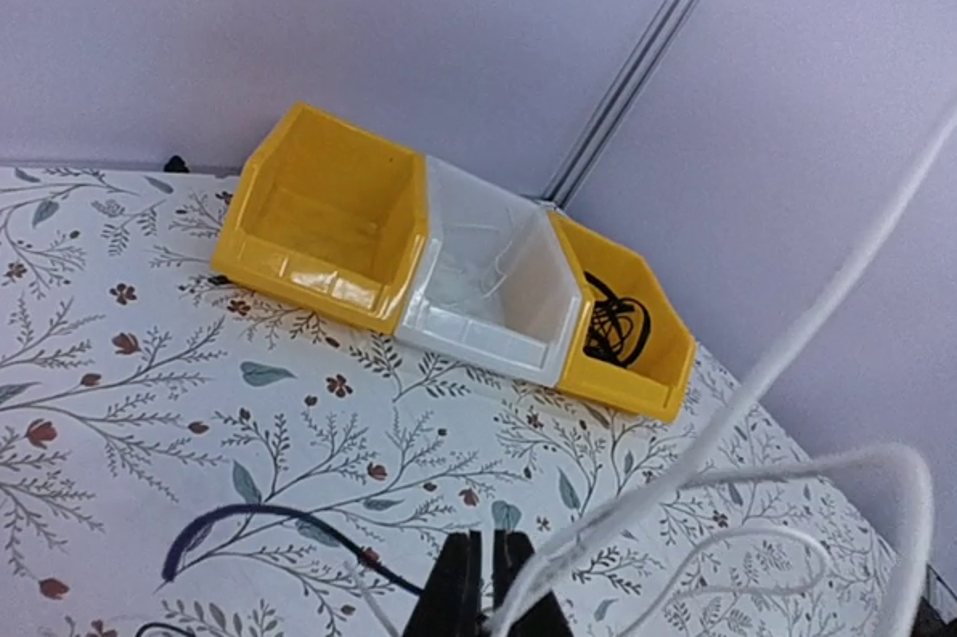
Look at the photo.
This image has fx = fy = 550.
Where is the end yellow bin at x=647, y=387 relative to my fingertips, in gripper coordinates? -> right 12.6 cm, down 16.7 cm, forward 27.0 cm
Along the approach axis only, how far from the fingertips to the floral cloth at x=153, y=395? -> 12.6 cm
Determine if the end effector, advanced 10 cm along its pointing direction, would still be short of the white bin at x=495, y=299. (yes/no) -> yes
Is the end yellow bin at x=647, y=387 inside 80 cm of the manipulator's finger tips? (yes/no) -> yes
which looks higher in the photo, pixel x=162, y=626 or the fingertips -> the fingertips
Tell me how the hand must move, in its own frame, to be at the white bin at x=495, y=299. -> right 0.7 cm, down 13.5 cm, forward 35.8 cm
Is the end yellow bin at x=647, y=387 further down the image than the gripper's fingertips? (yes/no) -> no
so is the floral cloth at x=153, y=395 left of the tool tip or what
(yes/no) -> yes
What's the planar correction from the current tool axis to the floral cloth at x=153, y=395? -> left 16.8 cm, down 6.9 cm
